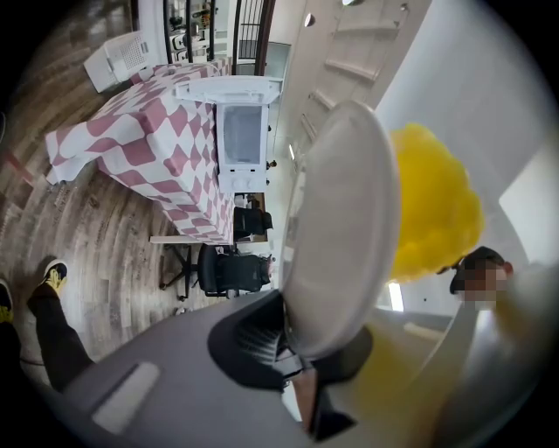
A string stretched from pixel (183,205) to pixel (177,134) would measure 251 mm.
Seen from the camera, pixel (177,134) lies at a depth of 245 mm.
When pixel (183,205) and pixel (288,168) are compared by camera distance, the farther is pixel (288,168).
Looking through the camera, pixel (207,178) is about 492 mm away.
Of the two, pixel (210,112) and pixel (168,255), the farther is pixel (168,255).
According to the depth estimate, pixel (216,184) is 617 mm from the camera.
